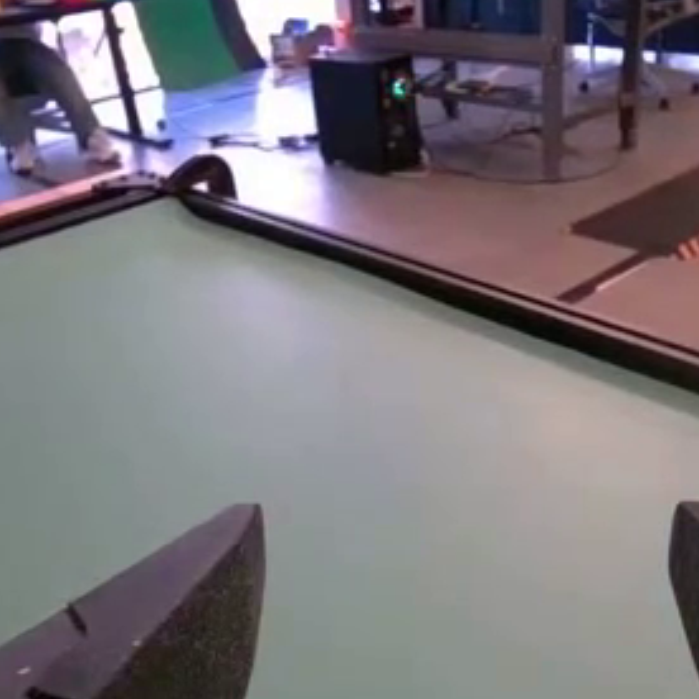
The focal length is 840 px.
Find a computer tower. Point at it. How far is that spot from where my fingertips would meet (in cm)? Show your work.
Where the fingertips would meet: pixel (491, 552), depth ≈ 10.9 cm
Computer tower: pixel (368, 125), depth ≈ 325.7 cm
Ahead = object depth - fingertip depth = 325.7 - 10.9 = 314.8 cm
Right of the fingertips ≈ -17.4 cm
Down from the fingertips ≈ -112.4 cm
Straight-line distance = √(ahead² + right² + down²) = √(314.8² + (-17.4)² + (-112.4)²) = 334.7 cm
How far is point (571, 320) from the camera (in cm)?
49.5
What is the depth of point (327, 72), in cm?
328.9
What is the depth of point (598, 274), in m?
2.34
